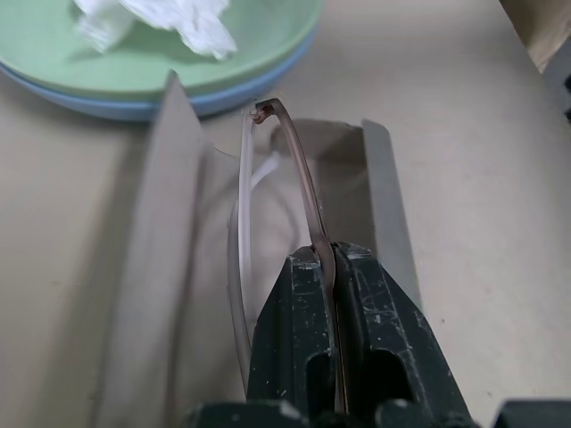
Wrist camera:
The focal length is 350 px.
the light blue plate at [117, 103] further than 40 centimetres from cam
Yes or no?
no

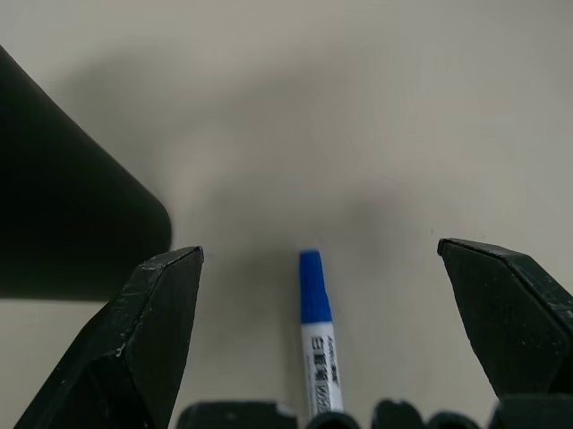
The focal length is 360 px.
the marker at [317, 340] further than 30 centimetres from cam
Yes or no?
no

